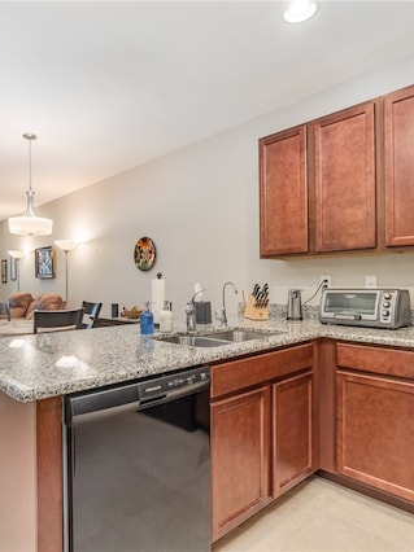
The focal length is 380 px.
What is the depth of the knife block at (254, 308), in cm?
289.6
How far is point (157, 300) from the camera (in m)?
2.465
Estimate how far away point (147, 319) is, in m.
2.156
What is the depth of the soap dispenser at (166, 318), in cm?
221.6
